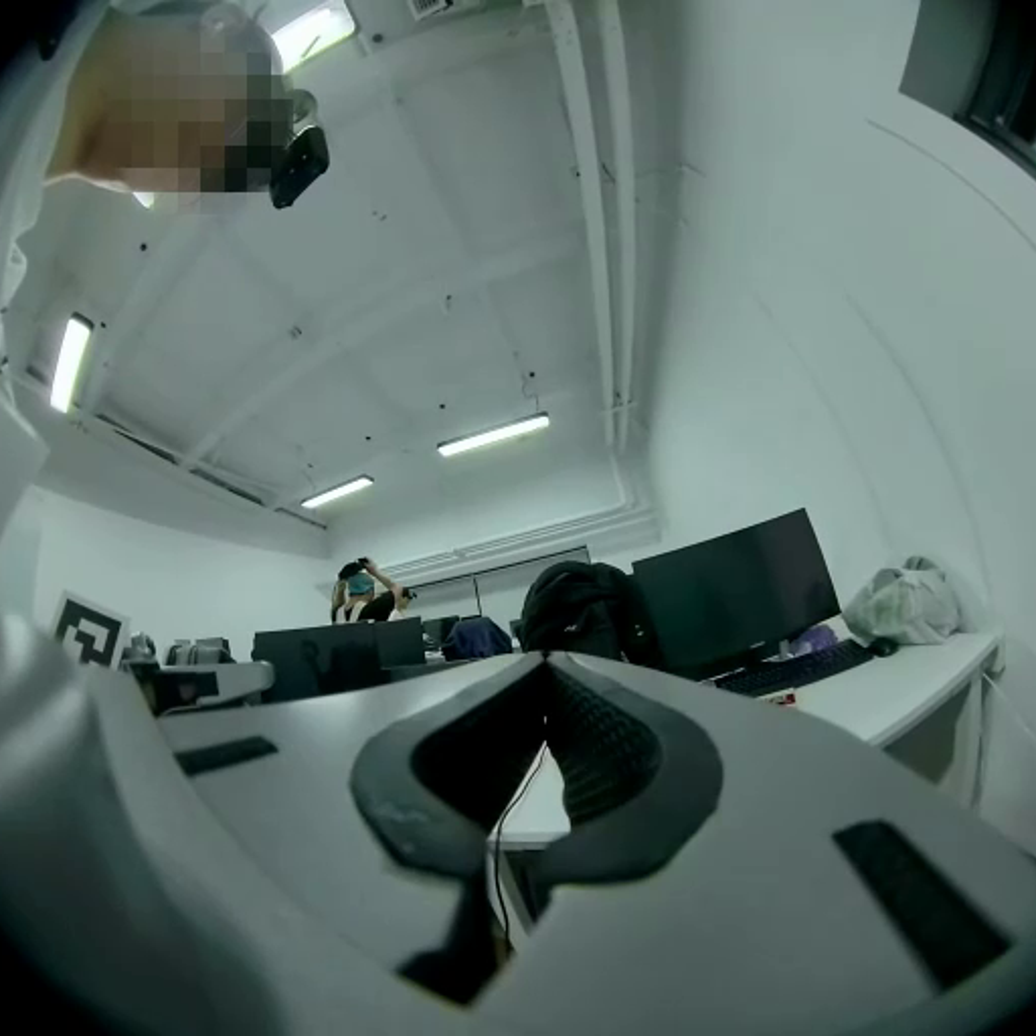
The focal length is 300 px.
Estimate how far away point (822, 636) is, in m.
0.72
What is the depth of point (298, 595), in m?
3.63
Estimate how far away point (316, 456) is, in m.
3.11
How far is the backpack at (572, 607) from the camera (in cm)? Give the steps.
True size ≈ 29.4 cm
Edge pixels: (524, 602), (647, 617)
Apparent size = sqrt((647 - 524)^2 + (617 - 602)^2) = 124 px
Distance from the camera = focal length * true size / apparent size = 300 * 29.4 / 124 = 71.1 cm
